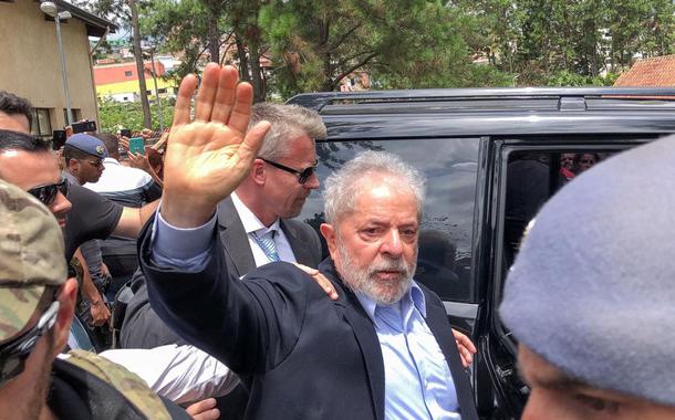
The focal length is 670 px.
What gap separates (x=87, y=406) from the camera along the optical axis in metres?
1.26

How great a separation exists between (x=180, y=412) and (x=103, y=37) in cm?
2725

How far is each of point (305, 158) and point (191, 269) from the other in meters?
1.20

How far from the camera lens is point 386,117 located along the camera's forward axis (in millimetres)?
2629

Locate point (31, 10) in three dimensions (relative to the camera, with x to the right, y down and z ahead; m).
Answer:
(-9.28, -6.06, 20.36)

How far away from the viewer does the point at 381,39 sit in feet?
33.7

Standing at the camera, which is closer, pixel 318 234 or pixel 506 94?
pixel 318 234

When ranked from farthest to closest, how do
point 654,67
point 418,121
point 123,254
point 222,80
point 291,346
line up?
1. point 654,67
2. point 123,254
3. point 418,121
4. point 291,346
5. point 222,80

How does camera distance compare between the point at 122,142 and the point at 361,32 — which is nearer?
the point at 122,142

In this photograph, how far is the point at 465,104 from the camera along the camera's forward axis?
295cm

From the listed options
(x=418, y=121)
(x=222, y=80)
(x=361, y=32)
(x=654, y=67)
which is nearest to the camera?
(x=222, y=80)

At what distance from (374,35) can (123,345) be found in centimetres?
900

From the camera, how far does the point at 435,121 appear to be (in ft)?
8.21

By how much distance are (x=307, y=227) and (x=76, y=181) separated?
2337 millimetres

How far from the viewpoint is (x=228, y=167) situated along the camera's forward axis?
1365 millimetres

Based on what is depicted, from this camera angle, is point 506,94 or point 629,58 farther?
point 629,58

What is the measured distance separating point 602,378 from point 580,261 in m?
0.11

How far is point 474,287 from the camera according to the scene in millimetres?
2369

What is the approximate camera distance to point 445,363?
1.92 m

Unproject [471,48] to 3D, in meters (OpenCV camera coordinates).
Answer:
(2.88, -3.47, 14.38)

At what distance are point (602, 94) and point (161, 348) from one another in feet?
7.68

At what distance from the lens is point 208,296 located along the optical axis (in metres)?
1.42

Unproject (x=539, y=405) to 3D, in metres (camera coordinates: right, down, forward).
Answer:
(0.21, 0.21, 0.71)
